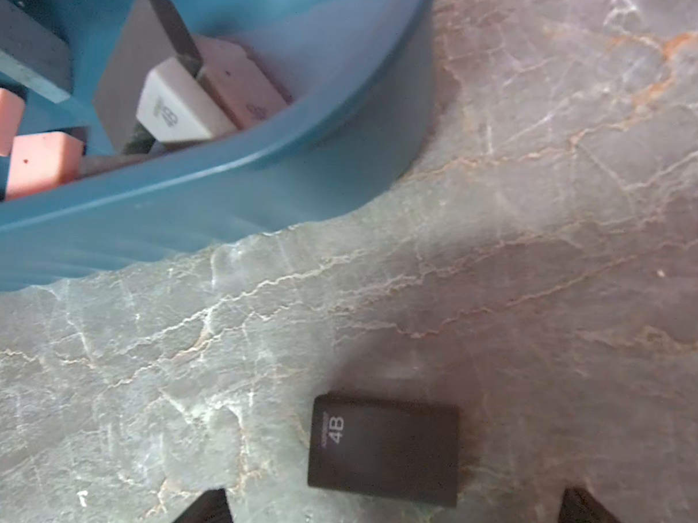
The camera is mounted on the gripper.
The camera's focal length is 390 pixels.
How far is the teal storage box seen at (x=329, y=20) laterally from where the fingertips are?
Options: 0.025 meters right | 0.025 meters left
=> 0.025 meters left
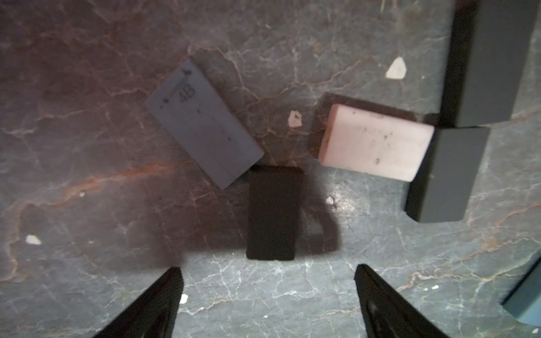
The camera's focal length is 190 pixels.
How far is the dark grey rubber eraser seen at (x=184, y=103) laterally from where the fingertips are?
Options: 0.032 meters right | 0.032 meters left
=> 0.032 meters left
